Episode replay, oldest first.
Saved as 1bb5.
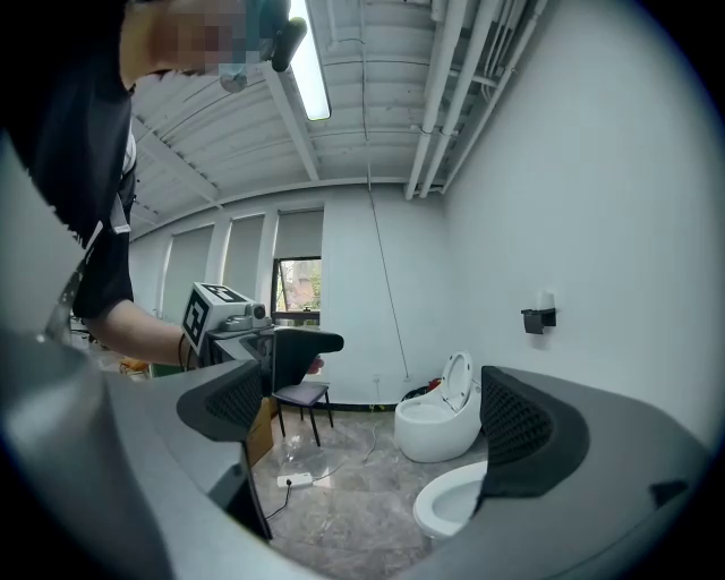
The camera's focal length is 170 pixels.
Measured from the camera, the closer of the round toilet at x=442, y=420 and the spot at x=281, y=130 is the round toilet at x=442, y=420.
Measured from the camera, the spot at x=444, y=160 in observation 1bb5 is 1.78 metres away.
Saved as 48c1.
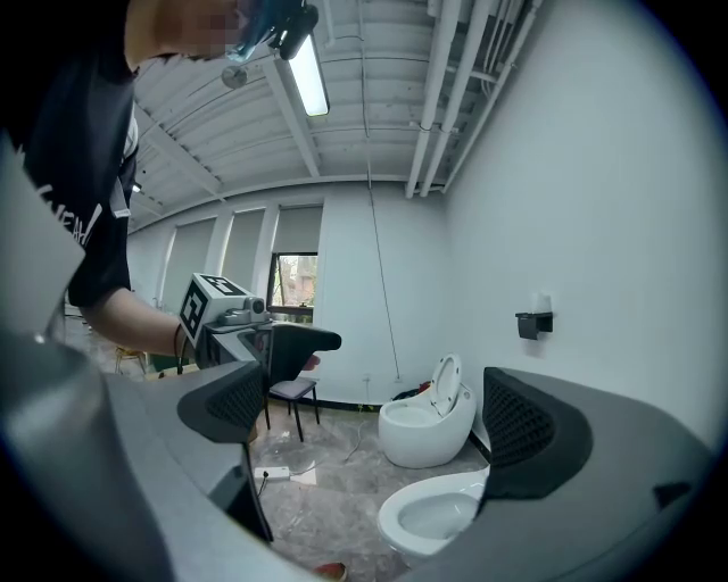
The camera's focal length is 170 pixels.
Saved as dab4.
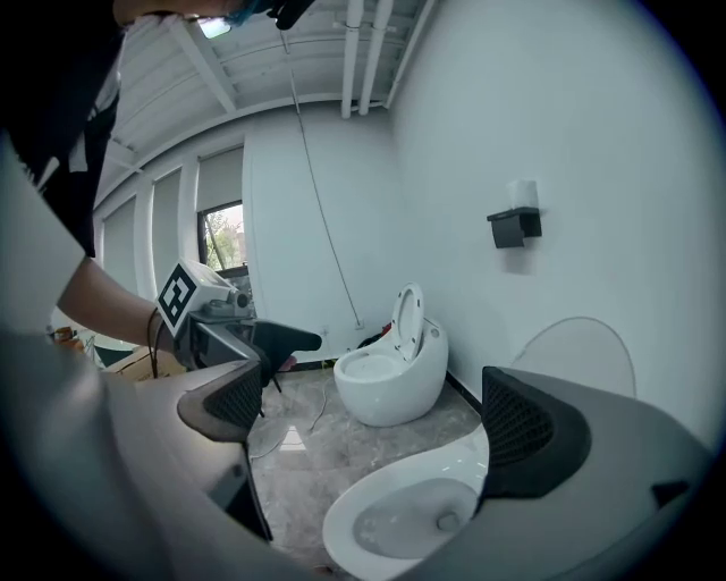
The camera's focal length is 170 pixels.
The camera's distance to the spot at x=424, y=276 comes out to 1.42 metres.
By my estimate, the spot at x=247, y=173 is 1.37 metres from the camera.
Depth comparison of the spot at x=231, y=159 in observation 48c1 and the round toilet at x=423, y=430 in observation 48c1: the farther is the spot at x=231, y=159 in observation 48c1.
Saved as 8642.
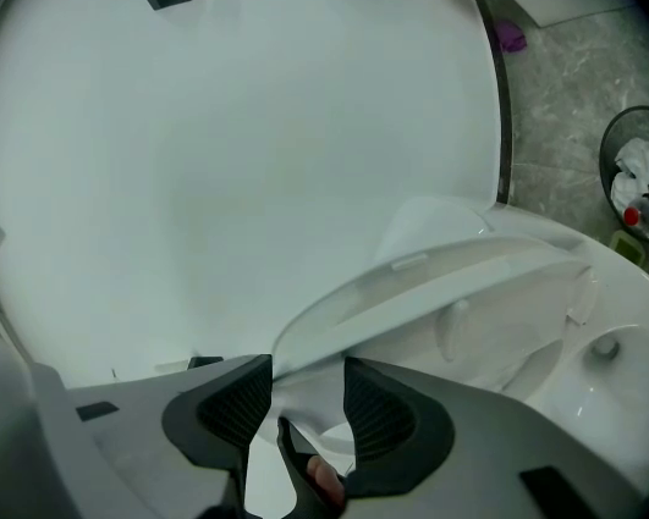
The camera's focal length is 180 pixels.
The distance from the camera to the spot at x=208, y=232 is 0.35 metres.
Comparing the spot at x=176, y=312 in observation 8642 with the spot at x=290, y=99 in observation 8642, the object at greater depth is the spot at x=176, y=312 in observation 8642.
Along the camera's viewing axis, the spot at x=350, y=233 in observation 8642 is 0.44 metres out.
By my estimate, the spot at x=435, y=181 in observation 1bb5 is 1.92 metres from the camera.
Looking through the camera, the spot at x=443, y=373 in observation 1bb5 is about 1.29 metres away.
